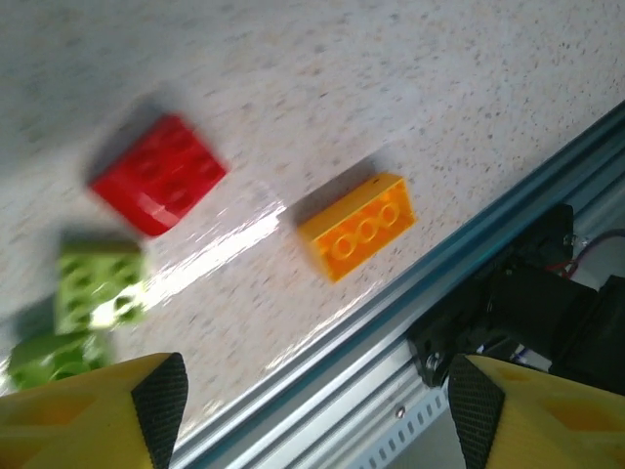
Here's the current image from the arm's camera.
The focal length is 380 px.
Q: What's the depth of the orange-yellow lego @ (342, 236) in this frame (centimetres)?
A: about 20.0 cm
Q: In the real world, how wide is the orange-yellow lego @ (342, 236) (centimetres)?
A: about 3.6 cm
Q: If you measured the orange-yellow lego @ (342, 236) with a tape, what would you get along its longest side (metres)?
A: about 0.064 m
